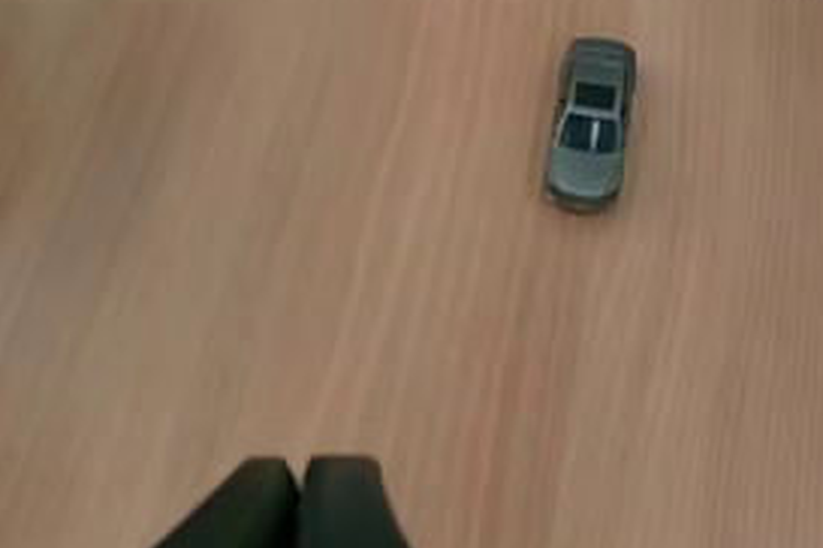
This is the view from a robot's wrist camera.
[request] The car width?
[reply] About 26 mm.
